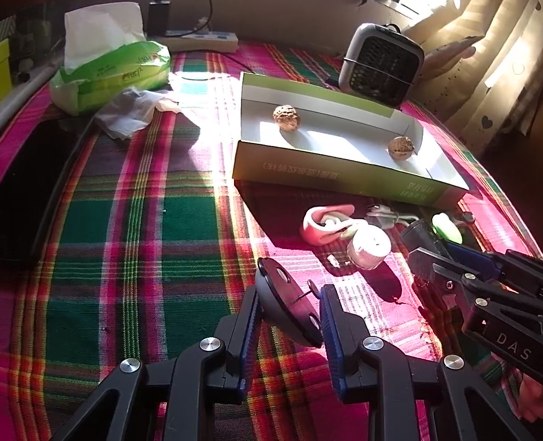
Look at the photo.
(1) How far away does the surface at (x=444, y=90) sit from the point where this was shot? A rough figure will do. Write numbers in words.
Solution: Sixty-seven centimetres.
(2) Please identify which of the surface at (x=229, y=25) and the surface at (x=354, y=172) is nearest the camera.
Solution: The surface at (x=354, y=172).
(3) Need the farther of the surface at (x=160, y=130) and the surface at (x=262, y=345) from the camera.
Solution: The surface at (x=160, y=130).
(4) Distance of the surface at (x=466, y=100) from the lens? A rough figure will do. Write numbers in words.
Solution: Sixty-three centimetres.
